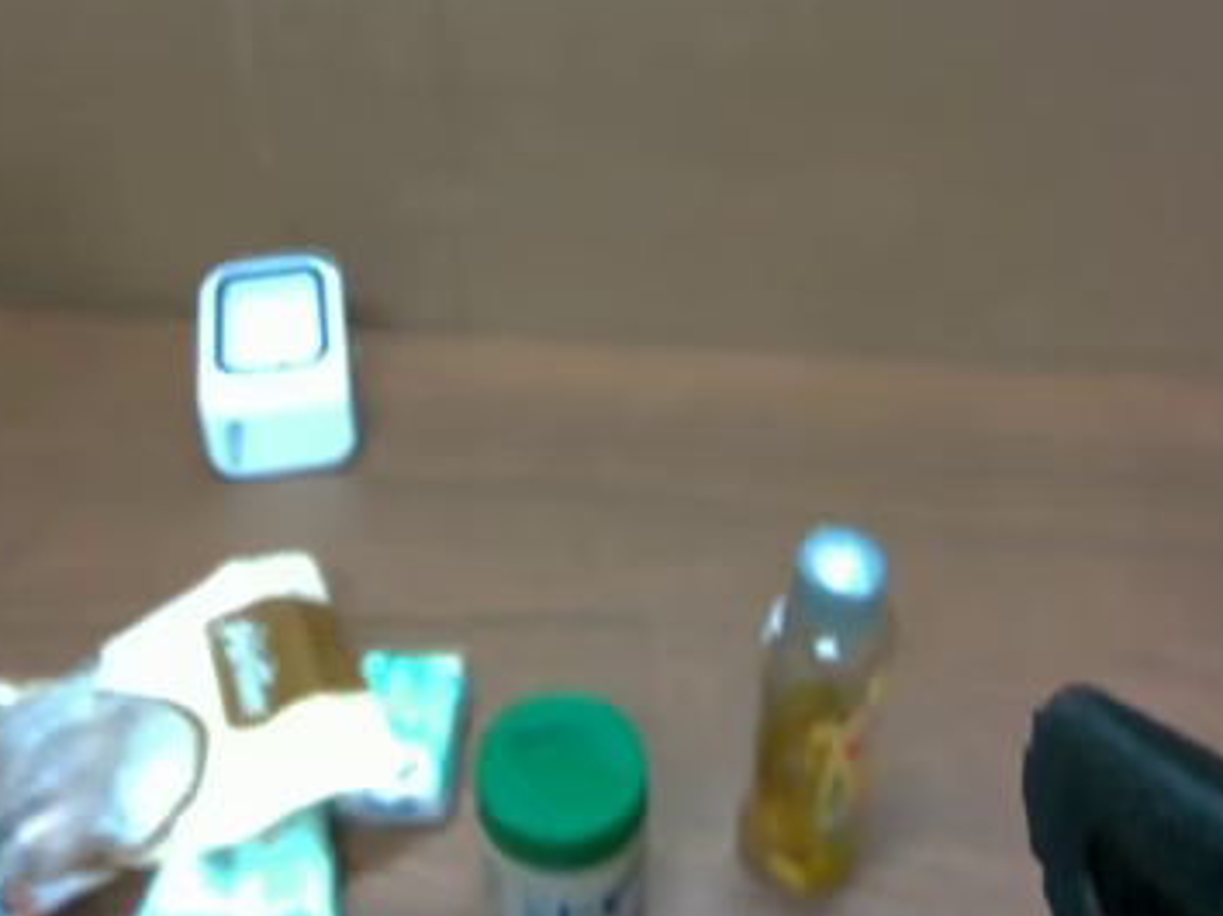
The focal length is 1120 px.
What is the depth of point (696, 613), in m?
0.58
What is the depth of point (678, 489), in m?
0.67
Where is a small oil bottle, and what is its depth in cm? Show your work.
Position in the image: (834, 637)
Edges: (763, 701), (872, 720)
Size in the image = √((872 - 763)² + (720 - 701)²) = 111 px
Real size ≈ 3.9 cm
Depth = focal length × real size / size in the image = 1120 × 3.9 / 111 = 39.4 cm
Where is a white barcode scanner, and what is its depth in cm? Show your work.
Position in the image: (274, 385)
Edges: (262, 258), (283, 475)
Size in the image = √((283 - 262)² + (475 - 258)²) = 218 px
Real size ≈ 14.4 cm
Depth = focal length × real size / size in the image = 1120 × 14.4 / 218 = 74.0 cm
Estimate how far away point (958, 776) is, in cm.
49.3
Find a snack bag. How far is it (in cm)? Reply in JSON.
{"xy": [236, 655], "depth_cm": 50.2}
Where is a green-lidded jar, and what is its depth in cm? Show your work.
Position in the image: (557, 748)
Edges: (481, 822), (644, 822)
Size in the image = 644 - 481 = 163 px
Real size ≈ 5.8 cm
Depth = focal length × real size / size in the image = 1120 × 5.8 / 163 = 39.9 cm
